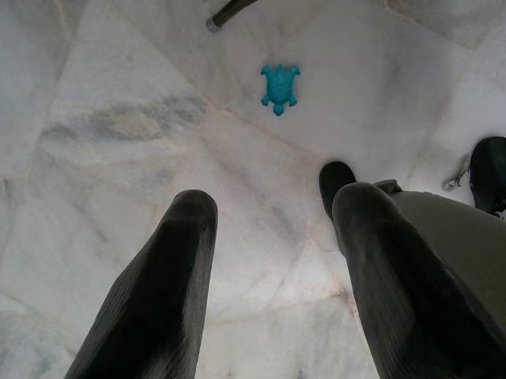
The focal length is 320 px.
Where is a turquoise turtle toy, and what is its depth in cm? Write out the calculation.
Position in the image: (278, 87)
Edge pixels: (280, 64), (281, 114)
Span in pixels = √((281 - 280)² + (114 - 64)²) = 50 px
Actual span ≈ 8.9 cm
Distance from the camera = focal length · actual span / span in pixels = 320 · 8.9 / 50 = 57.0 cm
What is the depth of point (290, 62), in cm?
59.7
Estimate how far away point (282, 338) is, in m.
0.681
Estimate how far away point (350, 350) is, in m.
0.661
